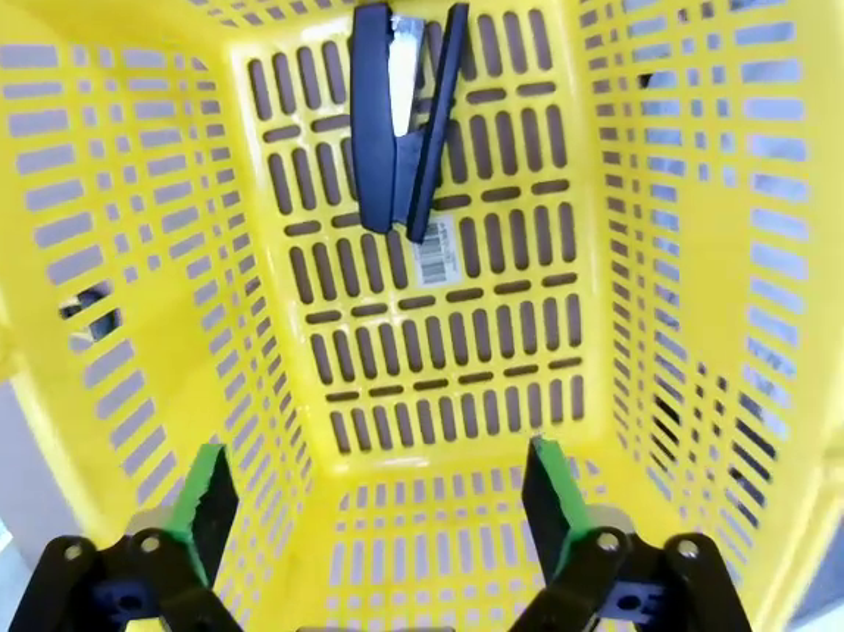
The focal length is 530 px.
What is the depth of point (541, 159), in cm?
27.1
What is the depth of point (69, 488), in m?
0.14
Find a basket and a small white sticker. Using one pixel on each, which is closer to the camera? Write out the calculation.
Basket: pixel (159, 260), depth ≈ 20.1 cm
Small white sticker: pixel (437, 256), depth ≈ 29.2 cm
Compare the depths: 20.1 < 29.2
Closer: basket
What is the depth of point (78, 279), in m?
0.15
